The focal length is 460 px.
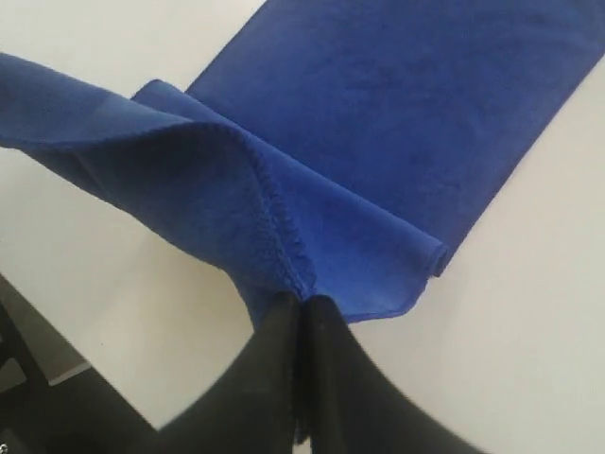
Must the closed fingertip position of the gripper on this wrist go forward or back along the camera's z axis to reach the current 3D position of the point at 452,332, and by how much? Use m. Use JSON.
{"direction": "forward", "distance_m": 0.241}

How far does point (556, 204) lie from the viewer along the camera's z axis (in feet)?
1.232

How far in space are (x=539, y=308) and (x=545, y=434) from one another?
0.286ft

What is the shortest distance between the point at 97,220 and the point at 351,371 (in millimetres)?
415

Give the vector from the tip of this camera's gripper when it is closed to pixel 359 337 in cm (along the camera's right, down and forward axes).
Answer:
(4.7, 7.2, 25.2)

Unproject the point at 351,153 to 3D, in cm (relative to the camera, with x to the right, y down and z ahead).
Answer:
(4.4, -4.7, 41.1)

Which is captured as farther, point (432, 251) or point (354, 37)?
point (354, 37)

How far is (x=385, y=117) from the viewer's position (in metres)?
0.416

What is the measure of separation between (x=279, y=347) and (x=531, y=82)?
0.396 meters

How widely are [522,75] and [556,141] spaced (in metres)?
0.065

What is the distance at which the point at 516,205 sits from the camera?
1.249 ft

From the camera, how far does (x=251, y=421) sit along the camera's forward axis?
0.214 feet

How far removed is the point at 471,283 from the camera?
369mm

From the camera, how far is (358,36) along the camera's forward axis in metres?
0.446

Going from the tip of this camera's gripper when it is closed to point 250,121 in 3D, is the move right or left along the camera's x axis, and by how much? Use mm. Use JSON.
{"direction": "left", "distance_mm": 47}

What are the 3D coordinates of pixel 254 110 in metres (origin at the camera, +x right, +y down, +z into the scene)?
(-0.044, -0.092, 0.443)

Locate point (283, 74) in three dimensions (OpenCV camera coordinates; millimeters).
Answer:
(-18, -128, 449)

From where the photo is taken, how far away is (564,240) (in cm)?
36.7

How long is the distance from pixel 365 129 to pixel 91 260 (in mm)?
278

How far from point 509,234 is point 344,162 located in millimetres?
147

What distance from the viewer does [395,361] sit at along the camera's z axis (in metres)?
0.362

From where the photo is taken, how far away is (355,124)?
1.375 feet

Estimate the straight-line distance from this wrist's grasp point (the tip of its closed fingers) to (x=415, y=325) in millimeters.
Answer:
270

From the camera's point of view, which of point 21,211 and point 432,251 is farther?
point 21,211

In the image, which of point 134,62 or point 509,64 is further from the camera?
point 134,62
